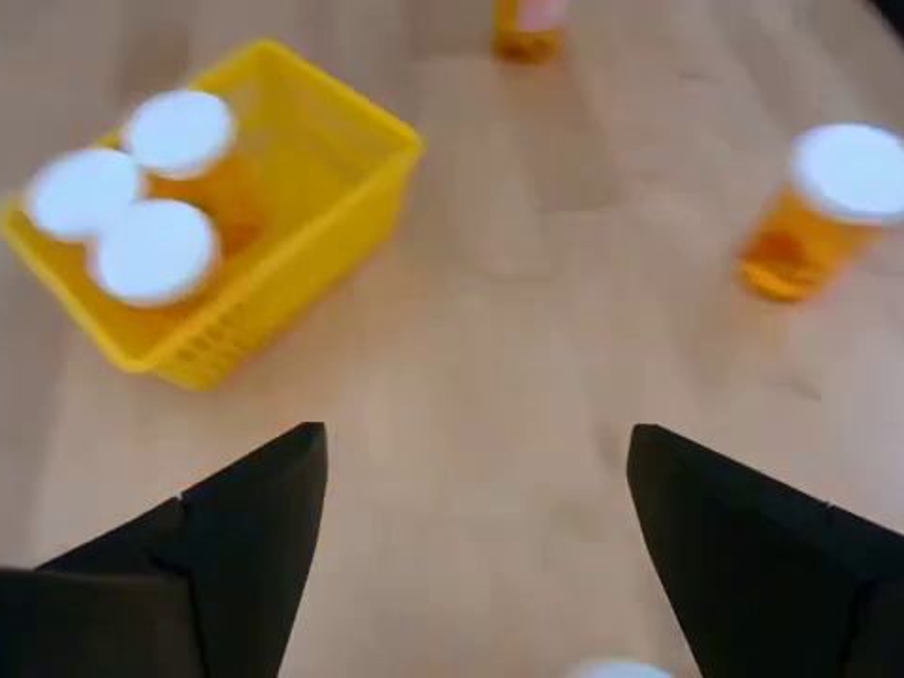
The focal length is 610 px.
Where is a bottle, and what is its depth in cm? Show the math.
Position in the image: (532, 49)
Edge pixels: (496, 31), (564, 31)
Size in pixels = 564 - 496 = 68 px
True size ≈ 3.9 cm
Depth = focal length · true size / size in pixels = 610 · 3.9 / 68 = 35.0 cm
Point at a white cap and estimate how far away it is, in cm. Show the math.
Position in the image: (155, 255)
Edge pixels: (113, 297), (198, 211)
Size in pixels = √((198 - 113)² + (297 - 211)²) = 121 px
True size ≈ 4.3 cm
Depth = focal length · true size / size in pixels = 610 · 4.3 / 121 = 21.7 cm
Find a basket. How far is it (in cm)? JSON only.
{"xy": [330, 151], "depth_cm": 30.7}
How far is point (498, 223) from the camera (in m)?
0.301
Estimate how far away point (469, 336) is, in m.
0.271
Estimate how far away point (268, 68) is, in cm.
29.9
